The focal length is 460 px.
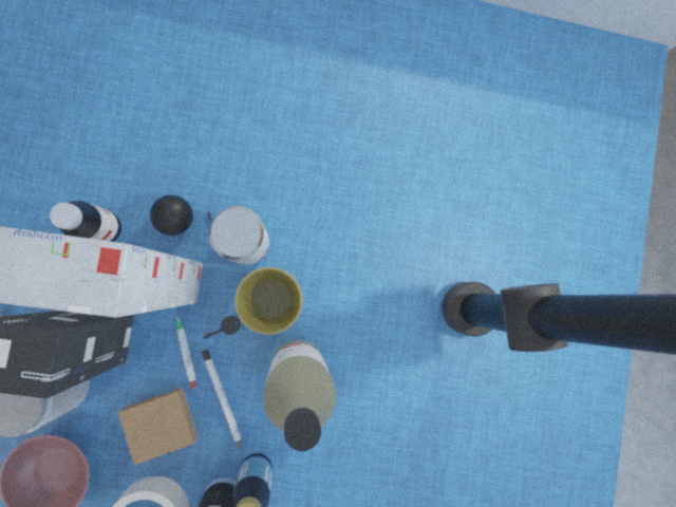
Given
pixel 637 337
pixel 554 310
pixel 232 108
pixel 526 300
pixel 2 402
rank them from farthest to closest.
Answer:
1. pixel 232 108
2. pixel 2 402
3. pixel 526 300
4. pixel 554 310
5. pixel 637 337

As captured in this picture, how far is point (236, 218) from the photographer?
0.55 meters

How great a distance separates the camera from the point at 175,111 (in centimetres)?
67.5

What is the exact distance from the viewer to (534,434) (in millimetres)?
694

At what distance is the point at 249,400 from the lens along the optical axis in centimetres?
65.6

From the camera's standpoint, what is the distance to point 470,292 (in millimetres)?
664

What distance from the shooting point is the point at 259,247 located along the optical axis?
55.5cm

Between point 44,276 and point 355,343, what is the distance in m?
0.43

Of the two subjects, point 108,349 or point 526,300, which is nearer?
point 526,300

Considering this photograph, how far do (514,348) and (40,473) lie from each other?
632 mm

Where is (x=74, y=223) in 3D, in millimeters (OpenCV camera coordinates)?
(-308, -35, 539)

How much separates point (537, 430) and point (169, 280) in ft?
1.88

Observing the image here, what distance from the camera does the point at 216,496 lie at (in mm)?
586

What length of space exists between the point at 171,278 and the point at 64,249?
15.4cm

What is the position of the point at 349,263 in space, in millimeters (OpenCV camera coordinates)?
(16, 15, 684)

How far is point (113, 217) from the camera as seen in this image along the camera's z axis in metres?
0.63

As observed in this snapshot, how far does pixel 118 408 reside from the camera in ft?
2.09

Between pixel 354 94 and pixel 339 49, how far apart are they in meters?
0.07

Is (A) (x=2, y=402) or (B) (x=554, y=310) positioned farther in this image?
(A) (x=2, y=402)

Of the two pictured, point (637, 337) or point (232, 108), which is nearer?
point (637, 337)

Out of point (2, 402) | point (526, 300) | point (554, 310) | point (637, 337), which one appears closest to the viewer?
point (637, 337)

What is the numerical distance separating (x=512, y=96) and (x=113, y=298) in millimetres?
649

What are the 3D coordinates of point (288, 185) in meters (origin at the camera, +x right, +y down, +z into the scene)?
(-0.073, -0.101, 0.684)
